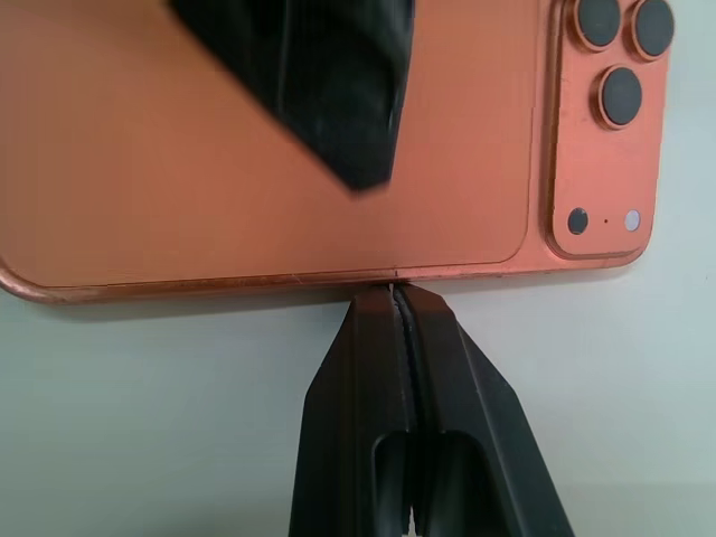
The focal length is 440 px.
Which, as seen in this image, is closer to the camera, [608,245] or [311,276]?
[311,276]

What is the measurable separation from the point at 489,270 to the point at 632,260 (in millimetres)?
54

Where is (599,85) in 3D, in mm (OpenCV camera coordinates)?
(64, -47, 113)

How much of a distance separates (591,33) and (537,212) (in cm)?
4.6

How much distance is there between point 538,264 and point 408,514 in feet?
0.247

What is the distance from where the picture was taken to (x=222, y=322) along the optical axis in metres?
0.100

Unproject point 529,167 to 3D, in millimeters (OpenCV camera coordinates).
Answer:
(45, -26, 112)

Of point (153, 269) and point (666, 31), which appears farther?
point (666, 31)

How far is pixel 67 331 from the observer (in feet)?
0.302

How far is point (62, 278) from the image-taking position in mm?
78

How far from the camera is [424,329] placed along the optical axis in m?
0.072

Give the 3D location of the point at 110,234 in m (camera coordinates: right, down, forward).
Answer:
(-0.043, -0.006, 0.079)

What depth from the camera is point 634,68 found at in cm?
11.6

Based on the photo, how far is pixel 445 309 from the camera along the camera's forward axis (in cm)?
7.7

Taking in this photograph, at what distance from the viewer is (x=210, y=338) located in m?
0.098

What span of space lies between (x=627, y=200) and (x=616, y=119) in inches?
0.91

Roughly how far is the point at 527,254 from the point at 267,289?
0.068 meters

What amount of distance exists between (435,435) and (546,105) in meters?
0.093

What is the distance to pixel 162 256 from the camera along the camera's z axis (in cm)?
8.1

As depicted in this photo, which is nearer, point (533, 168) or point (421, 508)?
point (421, 508)

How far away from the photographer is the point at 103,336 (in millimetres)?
94
